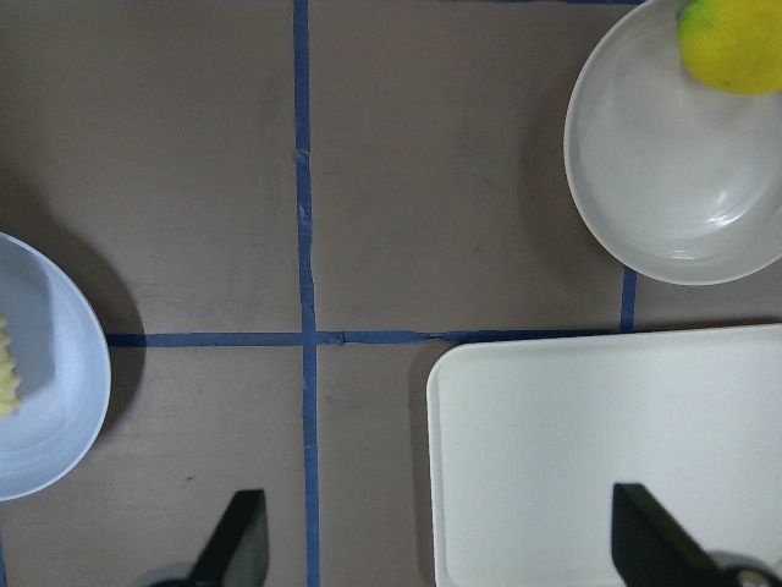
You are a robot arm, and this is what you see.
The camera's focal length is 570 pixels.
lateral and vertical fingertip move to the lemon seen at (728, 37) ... 191 mm right, then 192 mm up
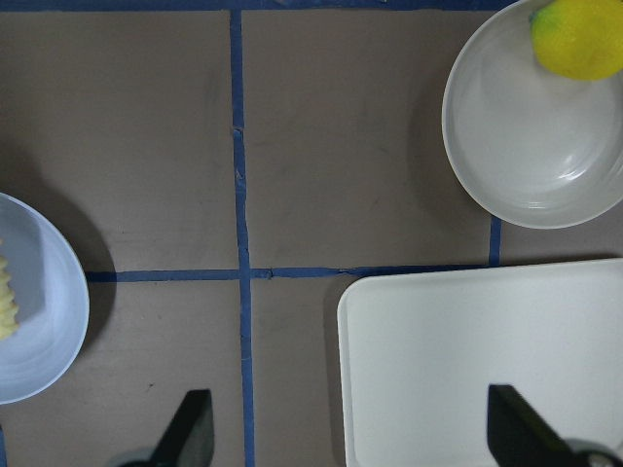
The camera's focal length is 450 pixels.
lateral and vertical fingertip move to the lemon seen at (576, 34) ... 191 mm right, then 190 mm up
